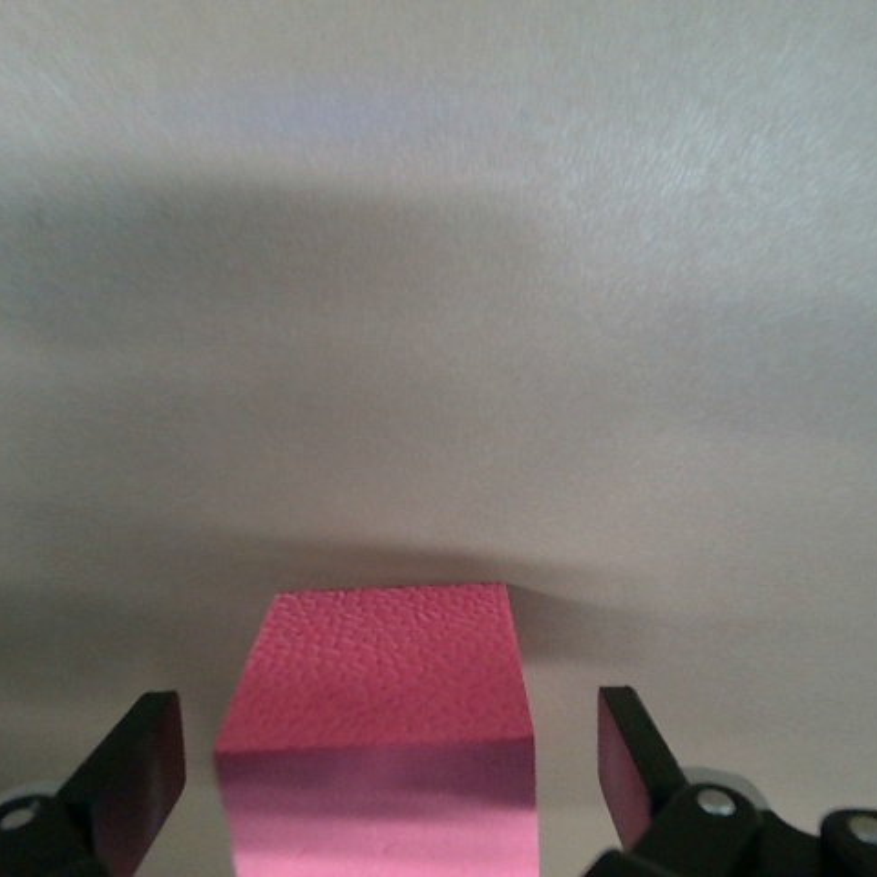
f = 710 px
Check the distance from my fingertips to the pink cube. Reply in plain English.
I'd put it at 0.033 m.
